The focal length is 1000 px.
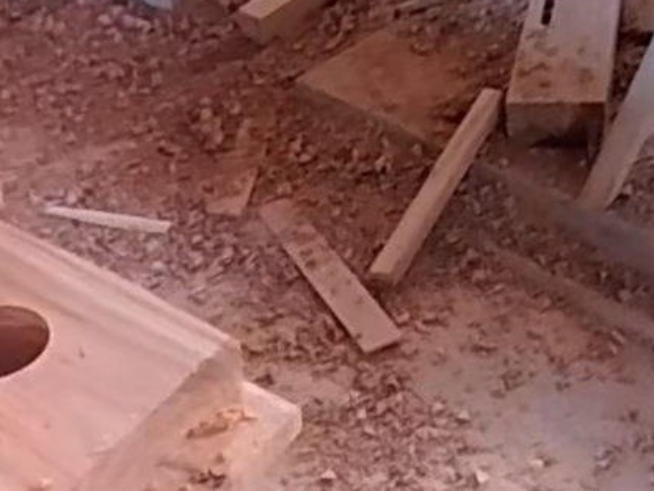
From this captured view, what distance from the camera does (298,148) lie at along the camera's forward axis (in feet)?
5.29

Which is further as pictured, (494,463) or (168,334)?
(494,463)

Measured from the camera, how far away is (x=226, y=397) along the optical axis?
434 millimetres

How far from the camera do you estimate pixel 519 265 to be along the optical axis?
1.40 metres

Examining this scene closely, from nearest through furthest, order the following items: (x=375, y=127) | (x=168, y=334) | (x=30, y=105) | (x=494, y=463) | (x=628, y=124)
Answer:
(x=168, y=334) → (x=494, y=463) → (x=628, y=124) → (x=375, y=127) → (x=30, y=105)

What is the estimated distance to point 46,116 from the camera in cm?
175.6

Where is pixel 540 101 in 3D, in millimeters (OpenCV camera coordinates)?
(317, -214, 1481)

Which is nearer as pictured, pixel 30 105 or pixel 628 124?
pixel 628 124

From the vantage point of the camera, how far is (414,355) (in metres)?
1.31

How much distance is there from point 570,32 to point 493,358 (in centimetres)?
58.8

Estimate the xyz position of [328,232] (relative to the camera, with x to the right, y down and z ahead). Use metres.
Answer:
(0.003, -0.018, 1.479)

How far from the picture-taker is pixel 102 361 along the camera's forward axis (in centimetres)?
41.4

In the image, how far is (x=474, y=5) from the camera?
180.7cm

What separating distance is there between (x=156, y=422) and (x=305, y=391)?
0.89 m

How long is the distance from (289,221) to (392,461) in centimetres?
46.0

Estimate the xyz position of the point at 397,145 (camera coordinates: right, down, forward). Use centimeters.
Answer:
(11.0, -15.5, 155.8)

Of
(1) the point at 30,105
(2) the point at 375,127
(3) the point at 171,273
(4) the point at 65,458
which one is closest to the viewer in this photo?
(4) the point at 65,458

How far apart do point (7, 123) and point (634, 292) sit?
106.8 centimetres

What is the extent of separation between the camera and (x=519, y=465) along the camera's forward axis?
45.53 inches

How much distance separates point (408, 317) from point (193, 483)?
974 millimetres

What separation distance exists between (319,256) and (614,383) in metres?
0.46

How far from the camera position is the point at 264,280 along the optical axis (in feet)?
4.67

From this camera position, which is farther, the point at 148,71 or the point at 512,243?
the point at 148,71
